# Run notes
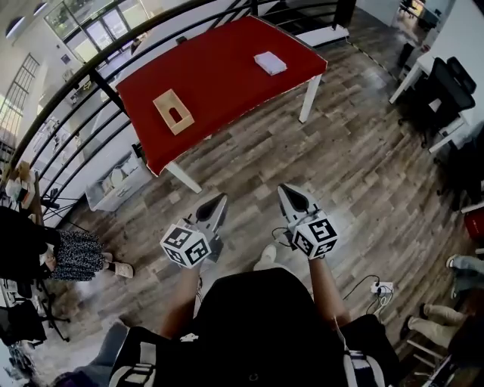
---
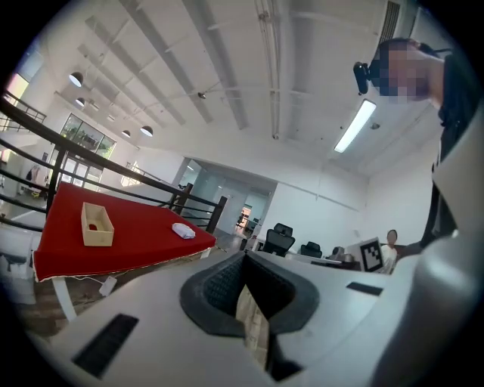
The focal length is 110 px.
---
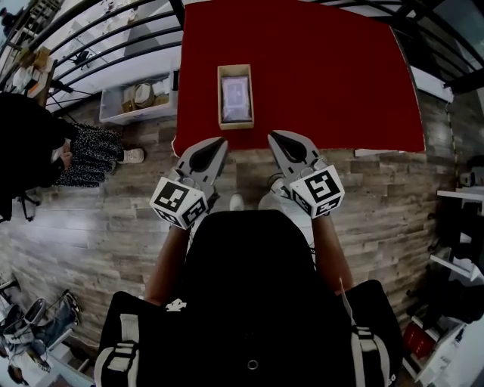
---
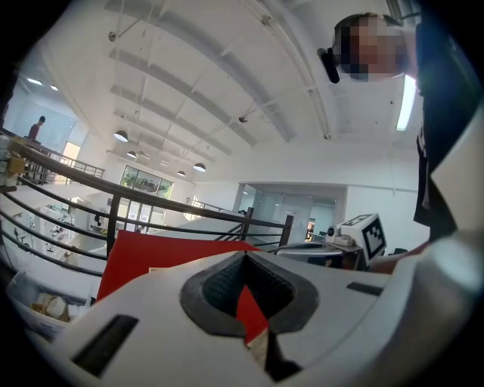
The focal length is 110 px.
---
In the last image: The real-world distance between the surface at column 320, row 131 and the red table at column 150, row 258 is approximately three hundred ninety-eight centimetres.
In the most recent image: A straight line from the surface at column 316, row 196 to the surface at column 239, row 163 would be three hundred forty-four centimetres long.
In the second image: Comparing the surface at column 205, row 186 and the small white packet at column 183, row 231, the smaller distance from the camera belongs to the small white packet at column 183, row 231.
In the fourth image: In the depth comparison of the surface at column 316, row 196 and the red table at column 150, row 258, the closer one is the red table at column 150, row 258.
